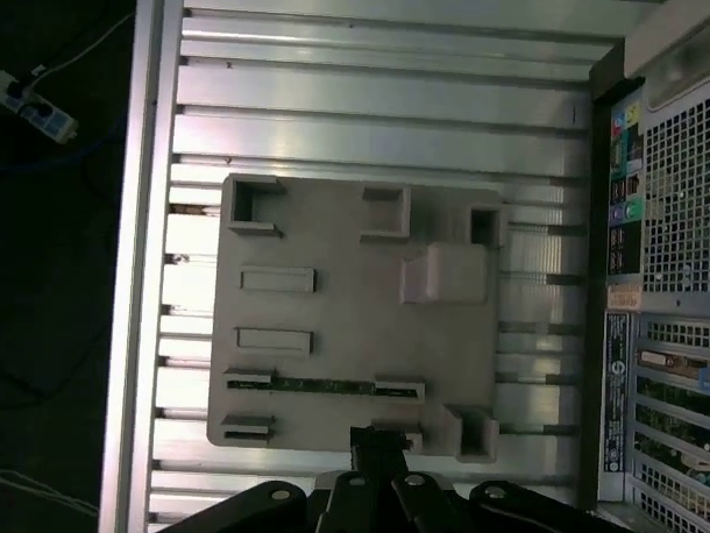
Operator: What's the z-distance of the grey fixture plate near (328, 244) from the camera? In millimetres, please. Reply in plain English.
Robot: In this image, the depth of the grey fixture plate near (328, 244) is roughly 354 millimetres.
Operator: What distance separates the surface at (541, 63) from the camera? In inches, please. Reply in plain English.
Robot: The camera is separated from the surface at (541, 63) by 14.7 inches.
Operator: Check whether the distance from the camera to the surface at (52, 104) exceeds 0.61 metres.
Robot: yes
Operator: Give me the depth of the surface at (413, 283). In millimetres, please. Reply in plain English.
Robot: Looking through the camera, the surface at (413, 283) is about 301 millimetres away.
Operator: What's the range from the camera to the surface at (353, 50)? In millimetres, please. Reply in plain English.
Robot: The surface at (353, 50) appears at a camera distance of 370 millimetres.
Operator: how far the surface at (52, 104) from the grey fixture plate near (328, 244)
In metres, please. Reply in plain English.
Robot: The actual distance between the surface at (52, 104) and the grey fixture plate near (328, 244) is close to 1.185 metres.
